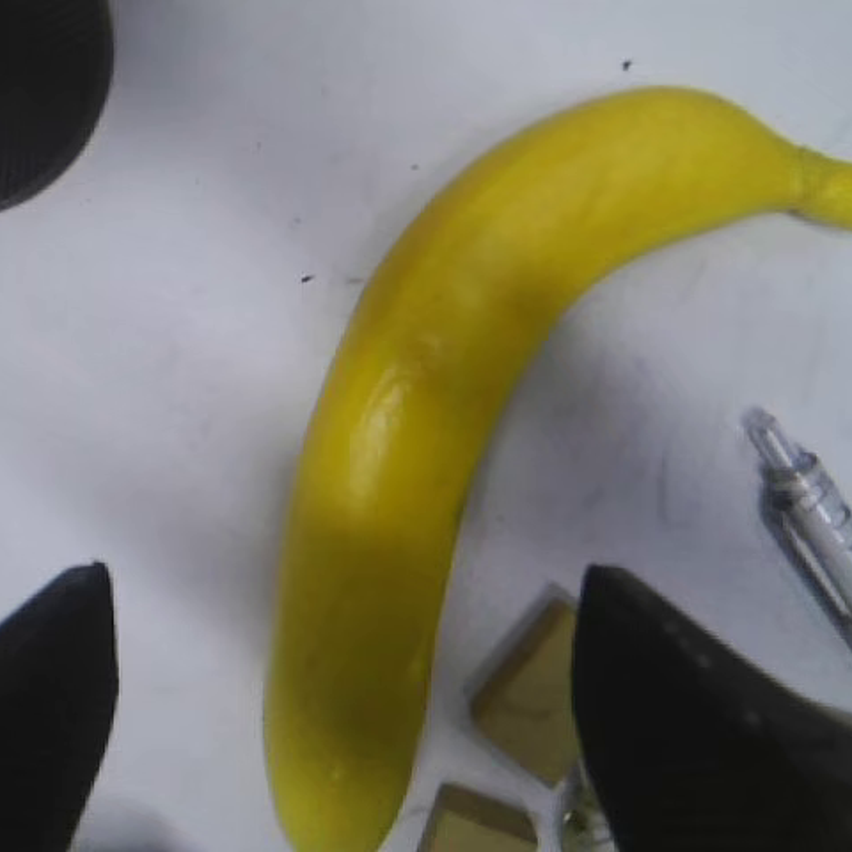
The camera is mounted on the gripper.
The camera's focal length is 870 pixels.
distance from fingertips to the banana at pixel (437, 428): 0.06 meters
